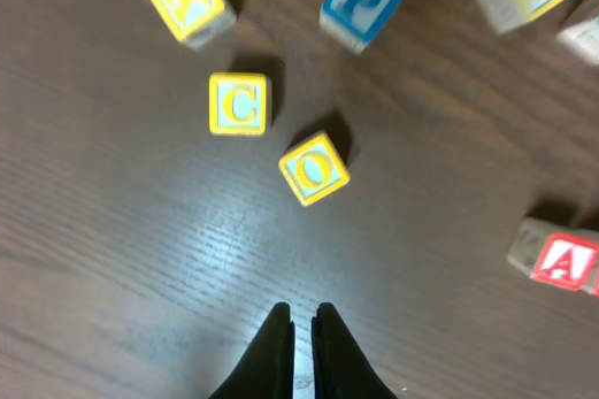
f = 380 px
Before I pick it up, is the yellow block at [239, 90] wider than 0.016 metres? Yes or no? Yes
